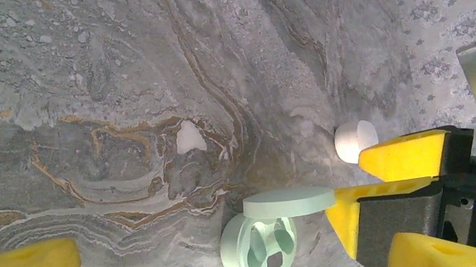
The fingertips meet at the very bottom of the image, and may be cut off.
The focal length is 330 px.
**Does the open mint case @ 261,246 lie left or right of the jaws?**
Right.

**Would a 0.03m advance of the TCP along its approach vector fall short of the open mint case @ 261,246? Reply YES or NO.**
YES.

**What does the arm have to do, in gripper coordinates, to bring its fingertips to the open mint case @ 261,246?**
Right 0.017m, down 0.067m, forward 0.070m.

